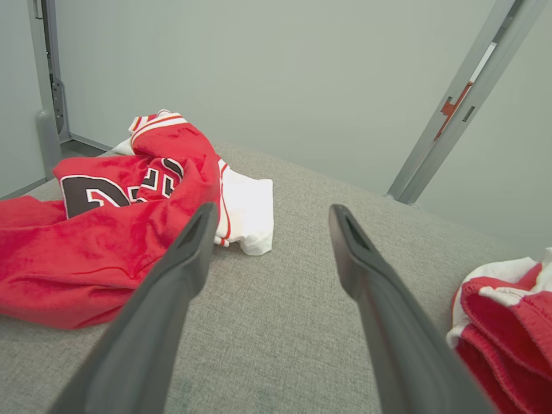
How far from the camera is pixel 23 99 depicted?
1.701ft

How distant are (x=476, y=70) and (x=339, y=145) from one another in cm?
31.0

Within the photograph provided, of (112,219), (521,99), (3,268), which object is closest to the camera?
(3,268)

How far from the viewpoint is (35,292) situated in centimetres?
14.4

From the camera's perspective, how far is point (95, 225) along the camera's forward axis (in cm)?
18.2

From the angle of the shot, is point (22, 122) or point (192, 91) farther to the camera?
point (192, 91)

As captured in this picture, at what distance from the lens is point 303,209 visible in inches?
12.74

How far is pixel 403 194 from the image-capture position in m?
0.733

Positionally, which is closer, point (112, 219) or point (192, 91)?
point (112, 219)

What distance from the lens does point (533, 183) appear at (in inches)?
25.66

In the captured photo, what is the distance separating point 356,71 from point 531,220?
1.874 ft

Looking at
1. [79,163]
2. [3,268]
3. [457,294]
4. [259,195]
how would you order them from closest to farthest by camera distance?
[3,268] → [79,163] → [457,294] → [259,195]

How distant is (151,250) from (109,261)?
25mm

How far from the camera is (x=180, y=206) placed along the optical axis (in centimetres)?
18.7

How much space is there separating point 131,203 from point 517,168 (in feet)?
2.613

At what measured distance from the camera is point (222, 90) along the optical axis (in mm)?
680

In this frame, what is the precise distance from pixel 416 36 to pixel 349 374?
62.2cm

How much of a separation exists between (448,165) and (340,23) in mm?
409

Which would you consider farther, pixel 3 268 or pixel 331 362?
pixel 331 362

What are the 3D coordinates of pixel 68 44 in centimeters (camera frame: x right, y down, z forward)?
(-55.5, -43.5, 69.1)

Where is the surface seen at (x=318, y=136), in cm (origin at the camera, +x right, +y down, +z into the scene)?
(10.5, -17.6, 69.4)

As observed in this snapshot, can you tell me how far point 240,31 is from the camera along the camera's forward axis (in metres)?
0.604

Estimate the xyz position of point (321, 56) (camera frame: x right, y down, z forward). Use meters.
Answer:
(0.098, -0.329, 0.600)
